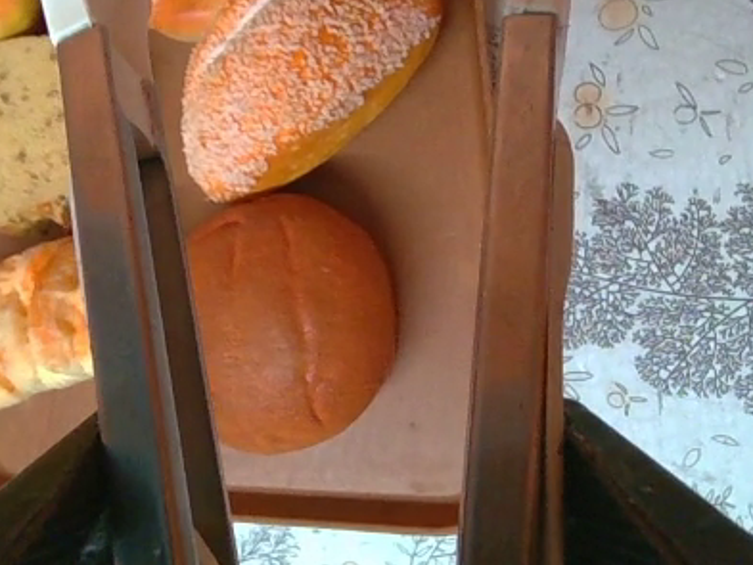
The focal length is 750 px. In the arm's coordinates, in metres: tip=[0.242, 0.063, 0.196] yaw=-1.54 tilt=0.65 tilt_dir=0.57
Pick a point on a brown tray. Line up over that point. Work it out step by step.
Brown tray: pixel (445, 295)
Spot straight below the gripper: (521, 312)
Gap right in the image ≈ -0.027 m
Gap up in the image ≈ 0.006 m
Image right, in the arm's axes = (cos(yaw), sin(yaw)) = (cos(-1.54), sin(-1.54)) = (0.031, -1.000)
Image up, in the arm's axes = (-sin(yaw), cos(yaw)) = (1.000, 0.031)
Move = gap right × image right + gap up × image up = -0.027 × (0.031, -1.000) + 0.006 × (1.000, 0.031) = (0.005, 0.027) m
New position = tip + move = (0.242, 0.063) + (0.005, 0.027) = (0.247, 0.090) m
Distance to move = √(0.005² + 0.027²) = 0.027 m
Already lined up (within 0.02 m)? 0.027 ≥ 0.02, so no
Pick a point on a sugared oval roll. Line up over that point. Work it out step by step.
Sugared oval roll: pixel (301, 67)
Spot straight below the gripper: (521, 312)
Gap right in the image ≈ -0.059 m
Gap up in the image ≈ 0.083 m
Image right, in the arm's axes = (cos(yaw), sin(yaw)) = (cos(-1.54), sin(-1.54)) = (0.031, -1.000)
Image up, in the arm's axes = (-sin(yaw), cos(yaw)) = (1.000, 0.031)
Move = gap right × image right + gap up × image up = -0.059 × (0.031, -1.000) + 0.083 × (1.000, 0.031) = (0.081, 0.062) m
New position = tip + move = (0.242, 0.063) + (0.081, 0.062) = (0.323, 0.125) m
Distance to move = √(0.081² + 0.062²) = 0.102 m
Already lined up (within 0.02 m)? 0.102 ≥ 0.02, so no
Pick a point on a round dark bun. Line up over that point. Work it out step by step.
Round dark bun: pixel (290, 345)
Spot straight below the gripper: (521, 312)
Gap right in the image ≈ -0.067 m
Gap up in the image ≈ -0.007 m
Image right, in the arm's axes = (cos(yaw), sin(yaw)) = (cos(-1.54), sin(-1.54)) = (0.031, -1.000)
Image up, in the arm's axes = (-sin(yaw), cos(yaw)) = (1.000, 0.031)
Move = gap right × image right + gap up × image up = -0.067 × (0.031, -1.000) + (-0.007) × (1.000, 0.031) = (-0.009, 0.067) m
New position = tip + move = (0.242, 0.063) + (-0.009, 0.067) = (0.233, 0.130) m
Distance to move = √((-0.009)² + 0.067²) = 0.068 m
Already lined up (within 0.02 m)? 0.068 ≥ 0.02, so no
